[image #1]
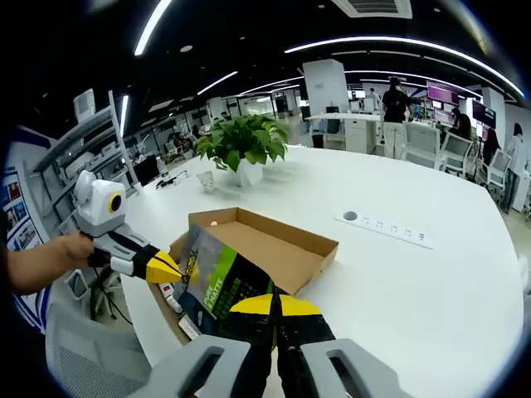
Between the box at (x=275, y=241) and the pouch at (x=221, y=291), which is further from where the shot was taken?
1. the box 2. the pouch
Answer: 1. the box
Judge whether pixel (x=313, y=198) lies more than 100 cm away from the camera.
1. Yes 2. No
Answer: 2. No
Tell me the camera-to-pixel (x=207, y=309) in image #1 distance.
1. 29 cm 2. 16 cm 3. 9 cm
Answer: 2. 16 cm
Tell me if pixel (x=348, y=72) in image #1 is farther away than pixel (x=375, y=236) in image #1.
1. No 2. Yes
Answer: 2. Yes
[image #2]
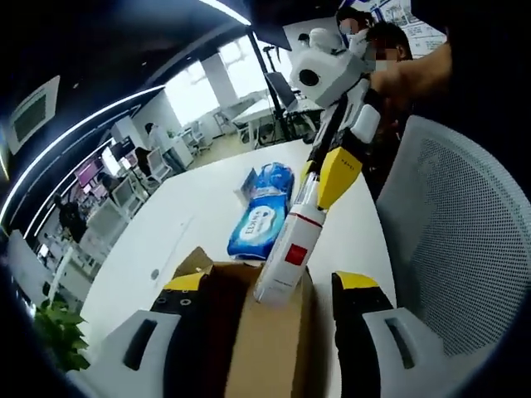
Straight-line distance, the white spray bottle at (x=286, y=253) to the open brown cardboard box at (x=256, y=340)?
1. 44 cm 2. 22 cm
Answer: 2. 22 cm
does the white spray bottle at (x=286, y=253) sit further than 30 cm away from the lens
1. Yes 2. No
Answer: 2. No
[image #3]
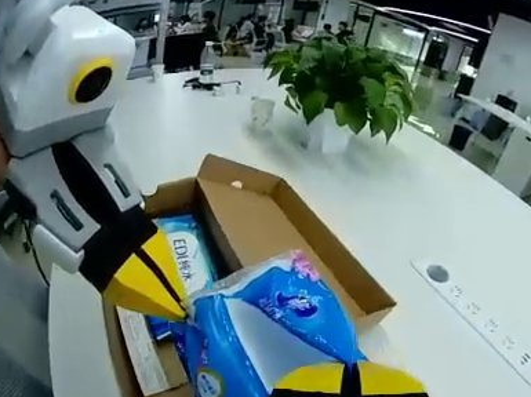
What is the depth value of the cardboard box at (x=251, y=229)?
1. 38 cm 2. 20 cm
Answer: 1. 38 cm
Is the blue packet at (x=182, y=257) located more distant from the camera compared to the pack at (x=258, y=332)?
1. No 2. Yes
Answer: 2. Yes
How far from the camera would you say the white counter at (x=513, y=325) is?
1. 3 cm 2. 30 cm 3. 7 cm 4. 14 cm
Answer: 2. 30 cm
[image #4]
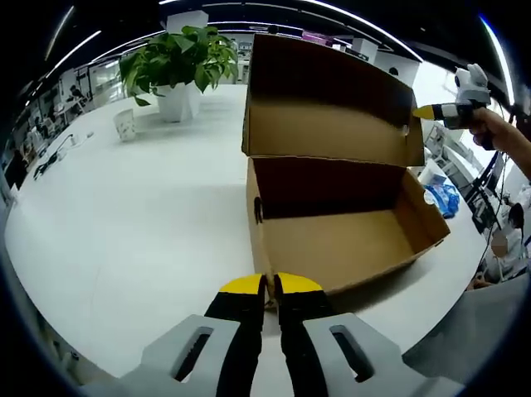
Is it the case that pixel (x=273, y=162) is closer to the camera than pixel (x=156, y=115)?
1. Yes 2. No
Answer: 1. Yes
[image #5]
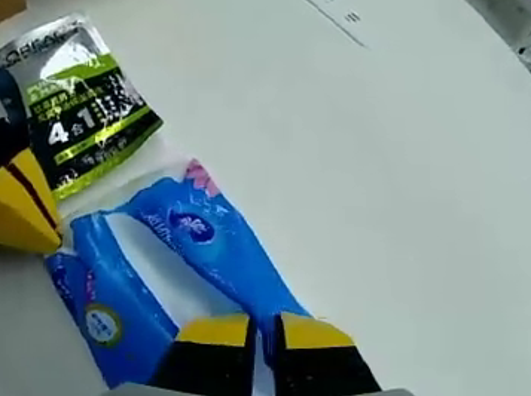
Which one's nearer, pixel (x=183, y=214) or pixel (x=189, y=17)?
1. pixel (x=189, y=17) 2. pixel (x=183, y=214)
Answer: 2. pixel (x=183, y=214)
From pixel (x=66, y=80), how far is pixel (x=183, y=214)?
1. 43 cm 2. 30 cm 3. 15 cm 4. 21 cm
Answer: 3. 15 cm
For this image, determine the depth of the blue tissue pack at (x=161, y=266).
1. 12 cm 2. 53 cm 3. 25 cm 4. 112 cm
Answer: 1. 12 cm
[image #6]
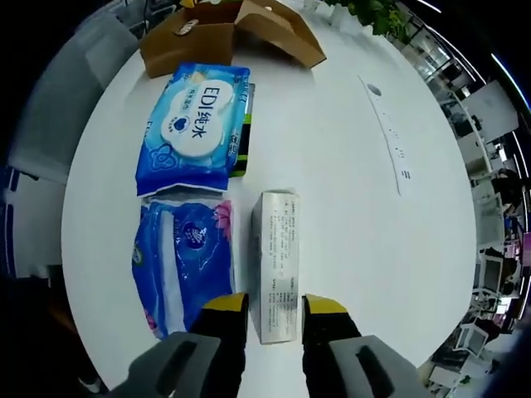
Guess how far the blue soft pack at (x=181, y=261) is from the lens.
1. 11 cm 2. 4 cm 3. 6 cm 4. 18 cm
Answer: 1. 11 cm
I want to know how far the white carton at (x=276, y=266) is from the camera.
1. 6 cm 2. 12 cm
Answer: 2. 12 cm
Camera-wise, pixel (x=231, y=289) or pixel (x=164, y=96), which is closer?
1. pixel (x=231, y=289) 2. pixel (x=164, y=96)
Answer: 1. pixel (x=231, y=289)
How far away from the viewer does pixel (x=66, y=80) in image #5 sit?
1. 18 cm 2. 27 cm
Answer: 1. 18 cm
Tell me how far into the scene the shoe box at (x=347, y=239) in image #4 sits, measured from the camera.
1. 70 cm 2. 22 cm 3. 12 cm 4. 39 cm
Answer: 2. 22 cm
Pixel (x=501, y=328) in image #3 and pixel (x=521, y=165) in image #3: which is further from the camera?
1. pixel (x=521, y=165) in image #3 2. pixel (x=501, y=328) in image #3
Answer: 1. pixel (x=521, y=165) in image #3
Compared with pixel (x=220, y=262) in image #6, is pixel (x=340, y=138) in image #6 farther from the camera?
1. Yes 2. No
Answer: 1. Yes
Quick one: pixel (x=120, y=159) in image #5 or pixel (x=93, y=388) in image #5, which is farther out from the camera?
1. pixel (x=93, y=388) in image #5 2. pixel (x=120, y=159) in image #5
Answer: 2. pixel (x=120, y=159) in image #5
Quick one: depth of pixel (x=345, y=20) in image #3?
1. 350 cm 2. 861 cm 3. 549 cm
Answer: 3. 549 cm
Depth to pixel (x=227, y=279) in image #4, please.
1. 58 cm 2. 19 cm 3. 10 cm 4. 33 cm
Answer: 2. 19 cm
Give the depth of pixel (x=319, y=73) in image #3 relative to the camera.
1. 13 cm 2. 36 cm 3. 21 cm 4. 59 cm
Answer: 4. 59 cm
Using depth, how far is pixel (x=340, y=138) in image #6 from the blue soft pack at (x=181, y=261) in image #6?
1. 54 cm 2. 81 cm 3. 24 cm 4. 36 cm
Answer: 3. 24 cm
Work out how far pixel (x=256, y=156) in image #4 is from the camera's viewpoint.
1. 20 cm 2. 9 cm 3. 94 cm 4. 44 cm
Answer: 1. 20 cm
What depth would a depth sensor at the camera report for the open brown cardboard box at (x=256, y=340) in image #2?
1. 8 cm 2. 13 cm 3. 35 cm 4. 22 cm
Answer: 4. 22 cm
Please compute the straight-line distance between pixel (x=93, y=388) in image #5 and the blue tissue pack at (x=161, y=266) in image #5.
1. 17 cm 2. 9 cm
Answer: 2. 9 cm
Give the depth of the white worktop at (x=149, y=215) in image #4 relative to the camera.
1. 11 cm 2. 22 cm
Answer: 2. 22 cm
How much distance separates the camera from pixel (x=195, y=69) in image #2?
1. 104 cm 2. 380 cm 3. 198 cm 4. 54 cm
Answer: 2. 380 cm
